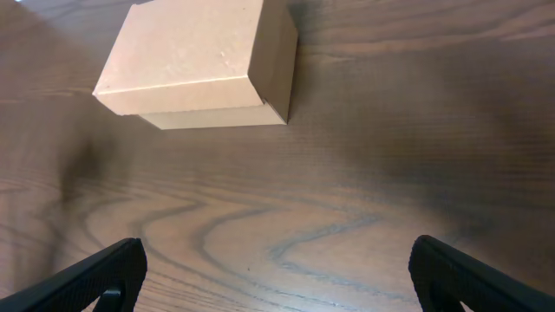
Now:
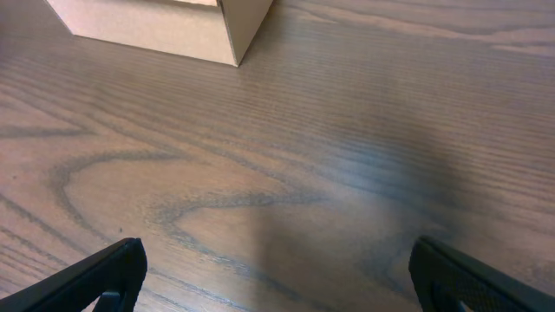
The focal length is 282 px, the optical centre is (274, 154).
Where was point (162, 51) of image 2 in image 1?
[227, 126]
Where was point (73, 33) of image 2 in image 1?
[161, 128]
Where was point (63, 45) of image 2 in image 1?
[159, 140]
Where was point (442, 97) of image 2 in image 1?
[460, 106]
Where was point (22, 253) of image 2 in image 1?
[197, 294]
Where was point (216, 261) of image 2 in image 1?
[316, 278]
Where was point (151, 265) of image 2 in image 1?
[276, 288]
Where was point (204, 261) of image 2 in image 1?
[308, 279]
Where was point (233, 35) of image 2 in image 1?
[278, 108]
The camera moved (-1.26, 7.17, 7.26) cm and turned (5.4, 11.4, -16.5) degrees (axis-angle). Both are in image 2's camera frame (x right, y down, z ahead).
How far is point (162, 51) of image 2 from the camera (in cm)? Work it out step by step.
Match in image 1: (227, 126)
Lens distortion: small
Without the rotation = (227, 126) rotated by (-5.4, -11.4, 16.5) degrees = (175, 131)
Parallax in y = 131 - 51 = 80 px
Pixels from centre = 131 - 154 = -23 px
Depth = (focal length × move down - pixels from centre × move ahead) / parallax = (282 × 7.17 - (-23) × 7.26) / 80 = (2021.94 - (-166.98)) / 80 = 2188.92 / 80 = 27.4 cm
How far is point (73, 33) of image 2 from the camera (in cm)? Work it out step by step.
Match in image 1: (161, 128)
Lens distortion: small
Without the rotation = (161, 128) rotated by (-5.4, -11.4, 16.5) degrees = (102, 111)
Parallax in y = 111 - 33 = 78 px
Pixels from centre = 111 - 154 = -43 px
Depth = (focal length × move down - pixels from centre × move ahead) / parallax = (282 × 7.17 - (-43) × 7.26) / 78 = (2021.94 - (-312.18)) / 78 = 2334.12 / 78 = 29.9 cm
